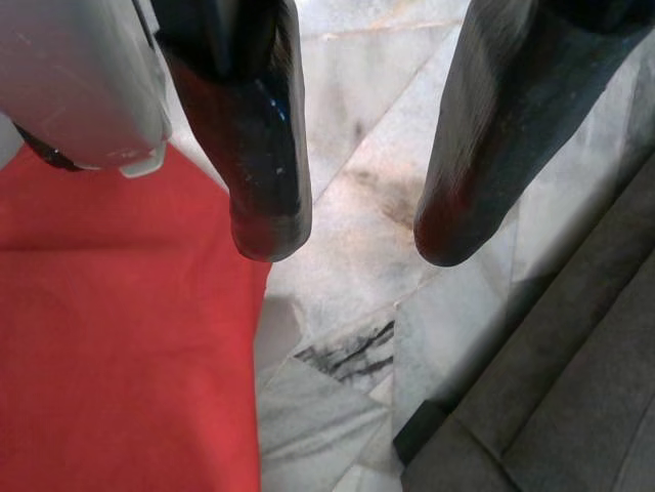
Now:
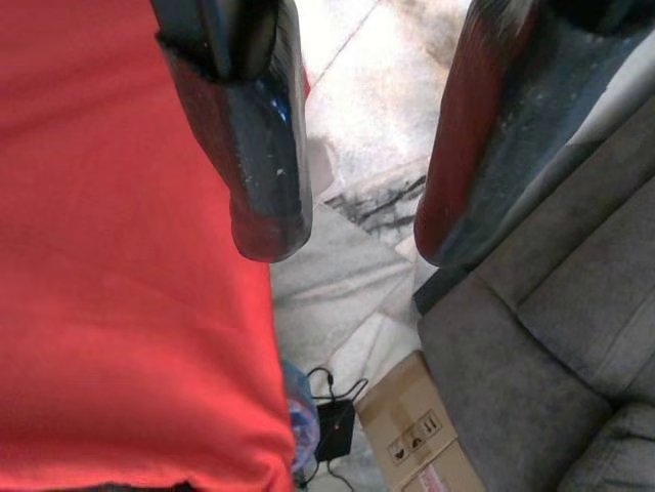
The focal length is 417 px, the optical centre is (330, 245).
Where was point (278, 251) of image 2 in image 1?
on the gripper
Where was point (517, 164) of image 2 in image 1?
on the gripper
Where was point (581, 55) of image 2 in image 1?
on the gripper
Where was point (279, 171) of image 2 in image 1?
on the gripper
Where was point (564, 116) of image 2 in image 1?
on the gripper
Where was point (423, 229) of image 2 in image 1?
on the gripper
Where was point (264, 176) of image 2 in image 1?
on the gripper
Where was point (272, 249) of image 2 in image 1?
on the gripper
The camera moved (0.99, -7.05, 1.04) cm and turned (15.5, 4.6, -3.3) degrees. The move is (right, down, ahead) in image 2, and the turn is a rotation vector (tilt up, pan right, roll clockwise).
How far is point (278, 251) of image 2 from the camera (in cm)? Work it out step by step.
Match in image 1: it moves with the camera, so can't triangulate
Depth ≈ 9.3 cm
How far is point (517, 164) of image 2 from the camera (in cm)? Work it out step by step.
Match in image 1: it moves with the camera, so can't triangulate
Depth ≈ 6.2 cm
